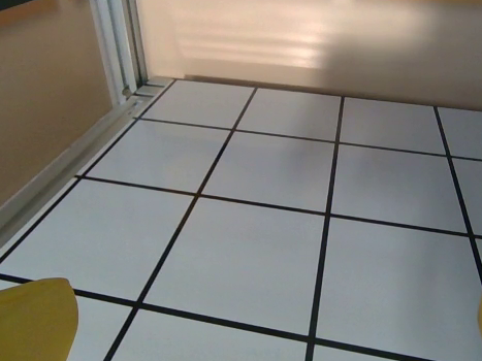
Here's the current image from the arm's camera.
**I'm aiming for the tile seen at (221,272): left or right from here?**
left

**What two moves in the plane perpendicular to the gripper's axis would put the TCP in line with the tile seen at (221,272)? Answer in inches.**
left 1; down 4

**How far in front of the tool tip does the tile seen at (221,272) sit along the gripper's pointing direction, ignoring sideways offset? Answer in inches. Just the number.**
5

